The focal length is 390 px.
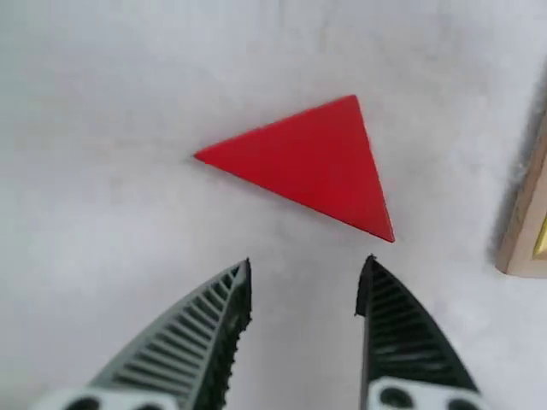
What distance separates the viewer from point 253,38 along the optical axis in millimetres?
150

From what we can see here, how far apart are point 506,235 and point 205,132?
14.1cm

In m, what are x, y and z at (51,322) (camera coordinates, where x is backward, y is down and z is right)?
(-0.189, 0.057, -0.108)

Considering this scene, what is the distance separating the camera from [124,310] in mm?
186

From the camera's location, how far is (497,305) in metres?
0.183

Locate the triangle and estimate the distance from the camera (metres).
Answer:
(308, 166), 0.158 metres

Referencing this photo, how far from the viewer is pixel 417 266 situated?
0.179 m

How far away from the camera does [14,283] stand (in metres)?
0.182

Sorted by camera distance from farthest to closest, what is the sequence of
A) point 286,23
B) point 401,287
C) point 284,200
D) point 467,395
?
1. point 284,200
2. point 286,23
3. point 401,287
4. point 467,395

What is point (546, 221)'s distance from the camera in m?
0.167

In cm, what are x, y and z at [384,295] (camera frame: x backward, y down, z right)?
(-10.9, 2.5, 3.1)

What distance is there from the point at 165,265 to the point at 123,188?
40 millimetres

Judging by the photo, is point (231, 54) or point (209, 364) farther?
point (231, 54)

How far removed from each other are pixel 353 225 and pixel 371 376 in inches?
3.61

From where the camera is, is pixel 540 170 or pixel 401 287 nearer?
pixel 401 287

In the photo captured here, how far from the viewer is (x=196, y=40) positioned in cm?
14.9

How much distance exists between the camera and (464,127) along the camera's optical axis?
0.527 feet

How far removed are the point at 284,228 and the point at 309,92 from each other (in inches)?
2.34
